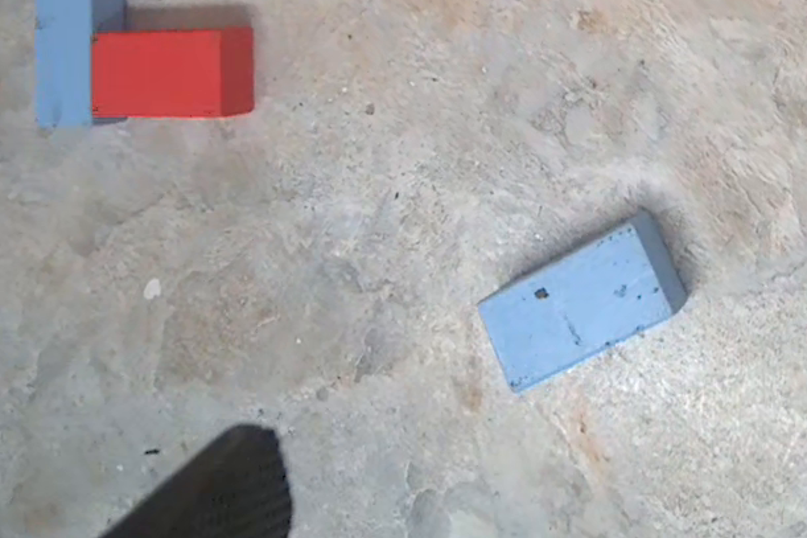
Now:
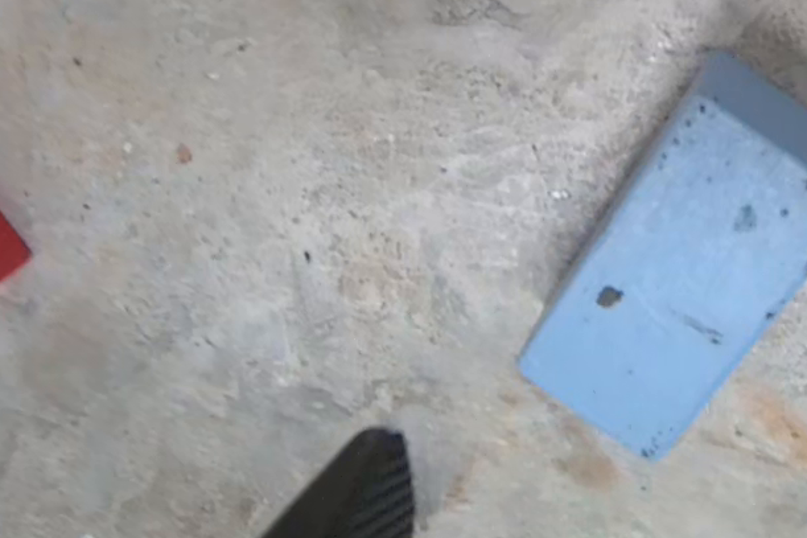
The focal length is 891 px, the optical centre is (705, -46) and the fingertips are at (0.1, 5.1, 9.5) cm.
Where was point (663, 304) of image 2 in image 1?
[563, 311]
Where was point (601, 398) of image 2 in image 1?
[509, 343]
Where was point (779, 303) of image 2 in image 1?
[614, 342]
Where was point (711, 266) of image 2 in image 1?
[594, 304]
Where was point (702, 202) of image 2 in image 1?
[606, 271]
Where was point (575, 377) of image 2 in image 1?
[502, 326]
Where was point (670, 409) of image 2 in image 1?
[536, 369]
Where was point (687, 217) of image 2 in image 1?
[596, 274]
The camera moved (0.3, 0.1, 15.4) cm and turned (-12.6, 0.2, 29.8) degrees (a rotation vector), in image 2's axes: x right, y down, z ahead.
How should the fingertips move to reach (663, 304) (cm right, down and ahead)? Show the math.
Same point in image 1: (563, 311)
Lens distortion: small, but non-square pixels can throw off triangulation
Depth ≈ 13.8 cm
Right of the camera ≈ -0.6 cm
Down from the camera ≈ 5.0 cm
Offset = (right, down, depth) − fingertips = (-0.6, 5.0, 13.8) − (0.1, 5.1, 9.5) = (-0.7, -0.1, 4.3) cm
Between the fingers? no
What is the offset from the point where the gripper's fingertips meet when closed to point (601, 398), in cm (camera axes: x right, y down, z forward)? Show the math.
Same point in image 1: (509, 343)
Lens distortion: small
Corrected for the turn = (509, 343) rotated by (12.6, -0.2, -29.8) degrees = (676, 177)
Shift in y = 177 − 398 = -221 px
Pixels from centre = 177 − (-46) = 223 px
Depth = (focal length × move down − pixels from centre × move ahead) / shift = (891 × 0.1 − 223 × 15.4) / (-221) = (89.1 − 3434.2) / (-221) = -3345.1 / (-221) = 15.1 cm
Right of the camera ≈ -1.7 cm
Down from the camera ≈ 7.0 cm
Offset = (right, down, depth) − fingertips = (-1.7, 7.0, 15.1) − (0.1, 5.1, 9.5) = (-1.8, 1.9, 5.6) cm
Between the fingers? no
